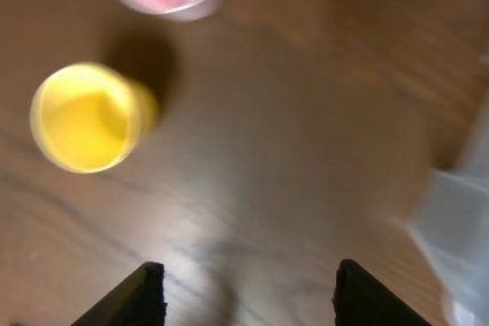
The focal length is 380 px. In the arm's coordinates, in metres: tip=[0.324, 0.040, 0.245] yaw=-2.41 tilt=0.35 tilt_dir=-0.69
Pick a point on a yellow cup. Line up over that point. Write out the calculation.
Yellow cup: pixel (93, 108)
Spot straight below the gripper: (254, 154)
Error right in the picture ≈ -0.144 m
Error up in the picture ≈ 0.040 m
Picture right, in the arm's axes = (cos(yaw), sin(yaw)) = (cos(-2.41), sin(-2.41)) = (-0.744, -0.668)
Picture up, in the arm's axes = (-sin(yaw), cos(yaw)) = (0.668, -0.744)
Move = error right × picture right + error up × picture up = -0.144 × (-0.744, -0.668) + 0.040 × (0.668, -0.744) = (0.134, 0.066) m
New position = tip + move = (0.324, 0.040) + (0.134, 0.066) = (0.458, 0.106) m
Distance to move = √(0.134² + 0.066²) = 0.149 m
Lined up before the move (within 0.02 m)? 0.149 ≥ 0.02, so no
